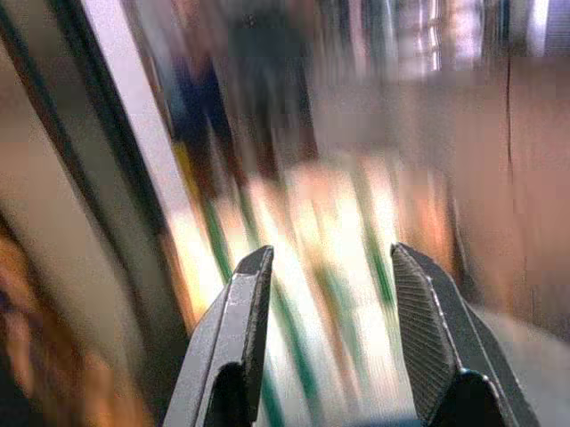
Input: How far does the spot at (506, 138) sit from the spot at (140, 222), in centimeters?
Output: Close to 95.0 cm.
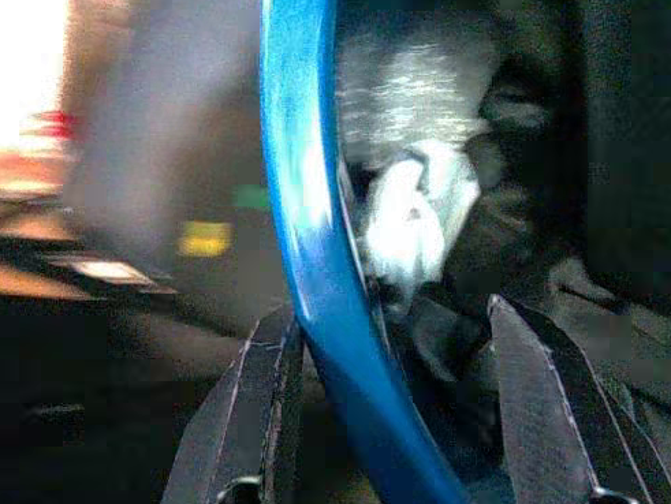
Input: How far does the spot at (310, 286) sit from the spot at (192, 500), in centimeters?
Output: Close to 4.4 cm.
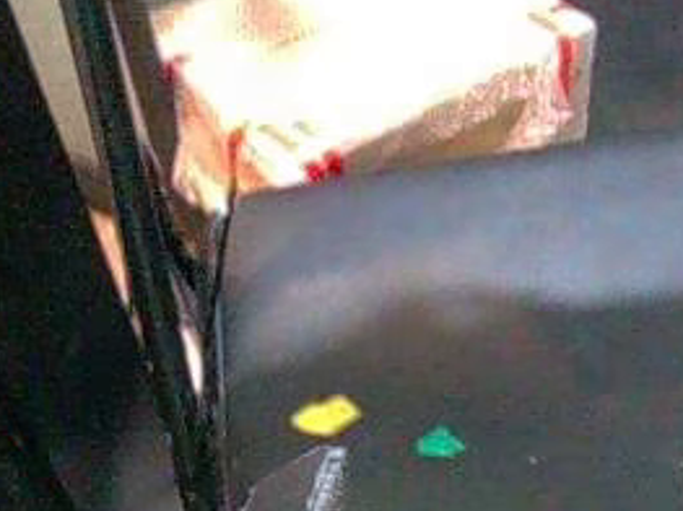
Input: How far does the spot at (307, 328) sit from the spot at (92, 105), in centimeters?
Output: Close to 15.5 cm.
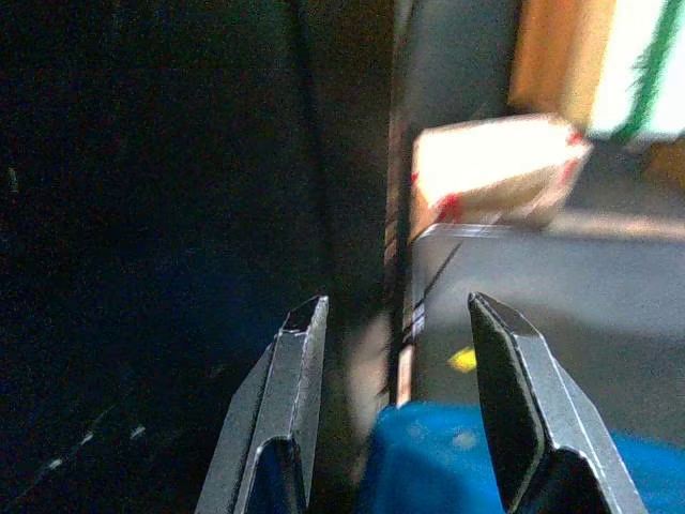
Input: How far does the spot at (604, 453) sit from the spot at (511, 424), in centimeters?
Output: Close to 1.7 cm.
